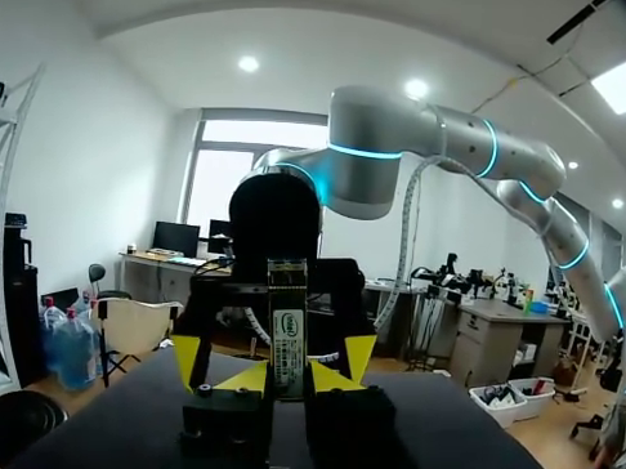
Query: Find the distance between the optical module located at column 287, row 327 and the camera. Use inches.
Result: 4
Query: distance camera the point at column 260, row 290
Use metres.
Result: 0.20
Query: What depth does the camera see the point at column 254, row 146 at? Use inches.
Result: 123
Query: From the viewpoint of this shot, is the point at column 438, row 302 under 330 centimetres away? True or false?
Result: True
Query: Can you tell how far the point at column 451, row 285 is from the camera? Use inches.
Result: 75
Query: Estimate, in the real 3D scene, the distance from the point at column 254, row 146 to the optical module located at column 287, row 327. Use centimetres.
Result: 331
